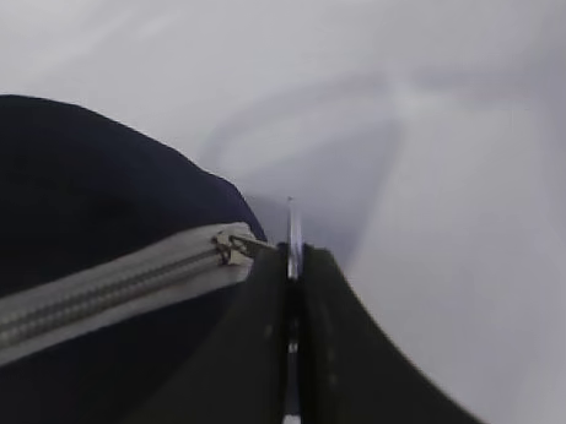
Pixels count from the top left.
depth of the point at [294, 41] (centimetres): 35.7
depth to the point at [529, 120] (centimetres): 31.4
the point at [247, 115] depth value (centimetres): 35.2
